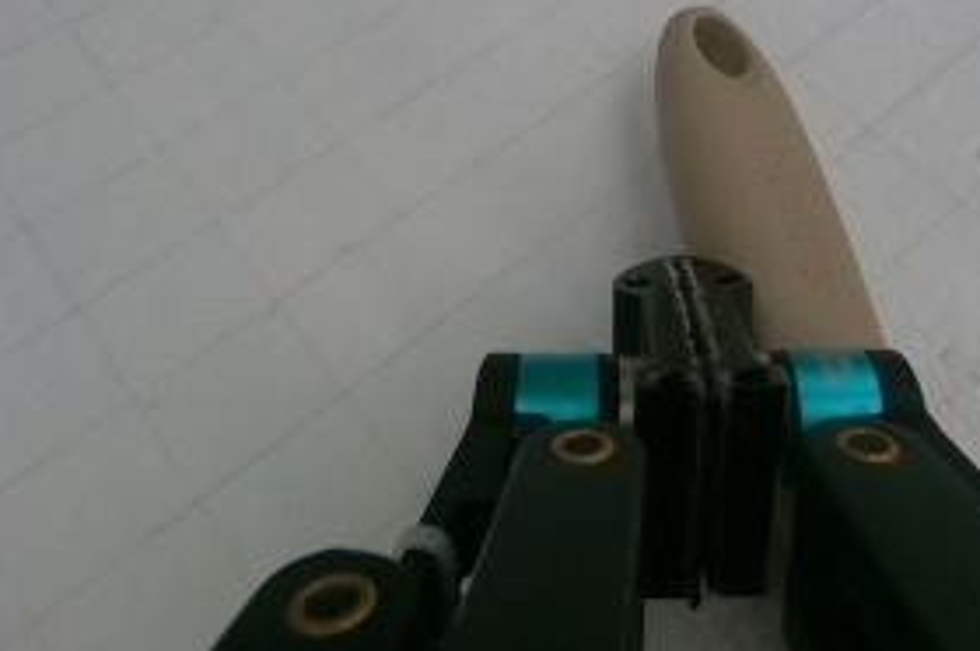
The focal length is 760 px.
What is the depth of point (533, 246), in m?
0.121
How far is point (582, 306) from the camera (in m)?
0.116
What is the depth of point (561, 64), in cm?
13.8
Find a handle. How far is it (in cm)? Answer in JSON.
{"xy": [750, 194], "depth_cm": 9.2}
